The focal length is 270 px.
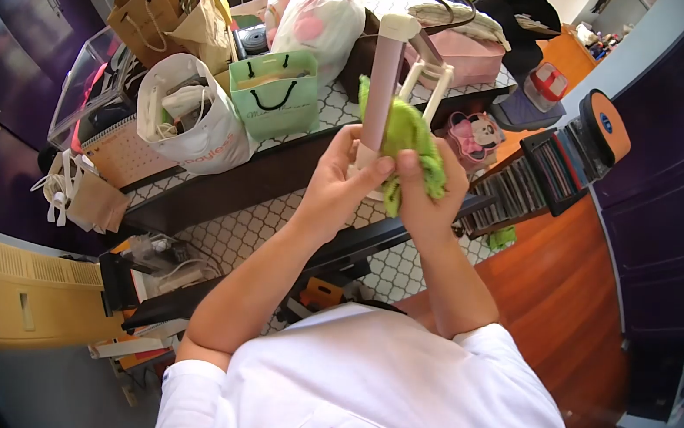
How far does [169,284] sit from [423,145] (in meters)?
0.90

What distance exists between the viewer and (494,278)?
1.36 meters

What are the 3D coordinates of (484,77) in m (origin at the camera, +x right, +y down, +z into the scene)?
(0.381, -0.362, 0.574)

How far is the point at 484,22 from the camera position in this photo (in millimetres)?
503

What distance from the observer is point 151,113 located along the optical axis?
0.34 metres

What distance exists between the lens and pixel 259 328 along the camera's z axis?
0.920ft

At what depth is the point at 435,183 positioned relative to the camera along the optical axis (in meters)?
0.21

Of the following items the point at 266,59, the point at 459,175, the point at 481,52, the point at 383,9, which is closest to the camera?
the point at 459,175

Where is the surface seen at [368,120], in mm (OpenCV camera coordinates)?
(22, -78, 213)

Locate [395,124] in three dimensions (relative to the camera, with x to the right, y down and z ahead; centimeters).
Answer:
(4.4, -7.4, 20.9)

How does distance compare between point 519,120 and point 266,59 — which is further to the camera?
point 519,120

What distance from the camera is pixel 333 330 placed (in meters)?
0.26

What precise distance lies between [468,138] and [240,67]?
2.040 ft

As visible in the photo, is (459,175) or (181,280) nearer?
(459,175)

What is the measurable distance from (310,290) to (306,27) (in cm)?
54.9

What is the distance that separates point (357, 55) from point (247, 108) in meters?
0.25

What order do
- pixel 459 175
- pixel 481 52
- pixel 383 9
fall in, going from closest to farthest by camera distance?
pixel 459 175, pixel 481 52, pixel 383 9

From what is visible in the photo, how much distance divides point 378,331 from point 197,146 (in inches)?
14.49

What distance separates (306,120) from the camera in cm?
48.8

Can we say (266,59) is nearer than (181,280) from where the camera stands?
Yes

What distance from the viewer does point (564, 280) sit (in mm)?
1201

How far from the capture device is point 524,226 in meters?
1.41

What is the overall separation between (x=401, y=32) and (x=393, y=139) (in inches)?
3.62
